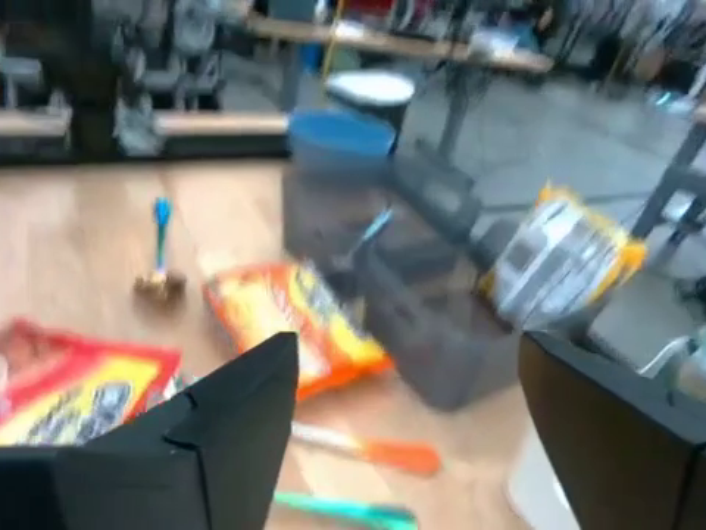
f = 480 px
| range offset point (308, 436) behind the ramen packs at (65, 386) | 5 cm |
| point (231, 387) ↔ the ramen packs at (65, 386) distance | 26 cm |
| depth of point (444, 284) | 51 cm |
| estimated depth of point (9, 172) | 54 cm |
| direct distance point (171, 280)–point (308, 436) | 20 cm |
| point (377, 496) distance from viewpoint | 30 cm |
